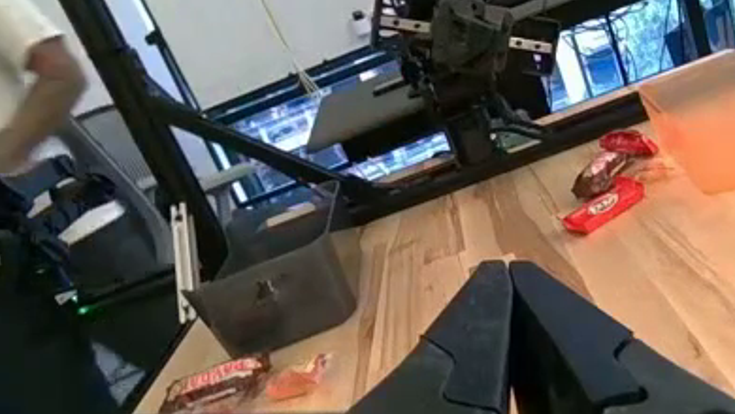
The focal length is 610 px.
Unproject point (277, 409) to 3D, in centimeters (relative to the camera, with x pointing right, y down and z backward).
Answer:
(-6.5, 15.2, -48.0)

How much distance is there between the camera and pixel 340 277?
22.17 inches

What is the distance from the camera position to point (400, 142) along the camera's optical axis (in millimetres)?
1067

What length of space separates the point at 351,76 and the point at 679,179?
9.184 ft

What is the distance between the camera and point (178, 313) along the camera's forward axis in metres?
0.80

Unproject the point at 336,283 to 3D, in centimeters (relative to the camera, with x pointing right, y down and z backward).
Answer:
(-2.5, 6.7, -55.7)

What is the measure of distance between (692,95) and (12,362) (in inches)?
36.18

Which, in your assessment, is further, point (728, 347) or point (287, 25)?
point (287, 25)

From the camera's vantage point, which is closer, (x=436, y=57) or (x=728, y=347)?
(x=728, y=347)

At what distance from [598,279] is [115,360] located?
2.144ft

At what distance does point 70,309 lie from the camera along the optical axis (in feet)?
2.92

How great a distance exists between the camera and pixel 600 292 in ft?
1.42

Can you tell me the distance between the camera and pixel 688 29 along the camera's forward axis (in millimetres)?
2578

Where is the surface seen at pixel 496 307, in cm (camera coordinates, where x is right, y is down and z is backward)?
(1.8, 1.4, -8.3)

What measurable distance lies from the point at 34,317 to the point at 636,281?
2.573 ft

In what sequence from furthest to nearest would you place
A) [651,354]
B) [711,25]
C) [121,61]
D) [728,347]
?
[711,25] → [121,61] → [728,347] → [651,354]

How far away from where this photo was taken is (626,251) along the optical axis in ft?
1.53

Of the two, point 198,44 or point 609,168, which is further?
point 198,44

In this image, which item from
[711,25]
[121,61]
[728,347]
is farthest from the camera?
[711,25]

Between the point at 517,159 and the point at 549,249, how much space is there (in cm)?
24.3

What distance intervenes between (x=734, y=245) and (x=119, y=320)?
0.77m

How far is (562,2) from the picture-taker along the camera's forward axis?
1.01 meters

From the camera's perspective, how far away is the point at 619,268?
0.45 m
